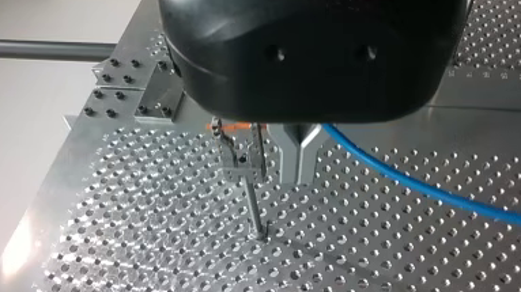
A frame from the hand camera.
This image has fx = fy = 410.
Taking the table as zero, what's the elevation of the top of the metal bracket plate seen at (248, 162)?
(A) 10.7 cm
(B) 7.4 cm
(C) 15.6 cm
(C) 15.6 cm
